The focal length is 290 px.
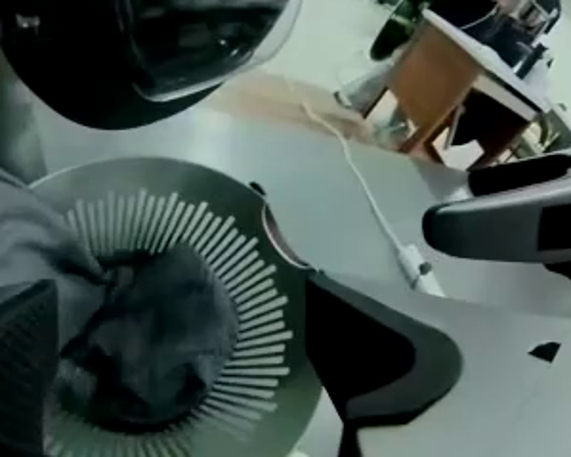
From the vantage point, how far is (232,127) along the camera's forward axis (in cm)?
78.8

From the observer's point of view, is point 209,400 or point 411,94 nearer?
point 209,400

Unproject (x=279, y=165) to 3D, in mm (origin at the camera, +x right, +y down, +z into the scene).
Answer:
(-11, -170, 796)

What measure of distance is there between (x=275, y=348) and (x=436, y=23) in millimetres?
1236

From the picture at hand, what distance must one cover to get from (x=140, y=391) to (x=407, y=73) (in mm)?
1346

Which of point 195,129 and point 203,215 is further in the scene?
point 195,129

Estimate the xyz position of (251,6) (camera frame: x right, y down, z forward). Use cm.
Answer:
(-2.6, -27.2, 29.3)

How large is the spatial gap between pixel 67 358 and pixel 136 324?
0.098 m

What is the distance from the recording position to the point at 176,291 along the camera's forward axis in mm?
396

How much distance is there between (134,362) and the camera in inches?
12.97

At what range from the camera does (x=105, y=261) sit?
40.1cm

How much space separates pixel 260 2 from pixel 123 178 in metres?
0.288

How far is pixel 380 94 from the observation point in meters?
1.275

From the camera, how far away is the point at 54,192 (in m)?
0.228

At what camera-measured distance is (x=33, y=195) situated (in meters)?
0.197

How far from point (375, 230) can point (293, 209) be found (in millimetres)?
258

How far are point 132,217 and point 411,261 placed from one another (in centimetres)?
70.7

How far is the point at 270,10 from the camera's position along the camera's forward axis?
331 mm

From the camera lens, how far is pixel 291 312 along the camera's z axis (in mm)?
355

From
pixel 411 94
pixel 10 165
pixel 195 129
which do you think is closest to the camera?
pixel 10 165

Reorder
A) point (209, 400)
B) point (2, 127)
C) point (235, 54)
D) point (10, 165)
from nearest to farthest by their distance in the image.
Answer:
point (2, 127)
point (10, 165)
point (235, 54)
point (209, 400)

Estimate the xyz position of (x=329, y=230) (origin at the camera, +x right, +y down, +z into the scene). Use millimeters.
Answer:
(108, 6, 758)
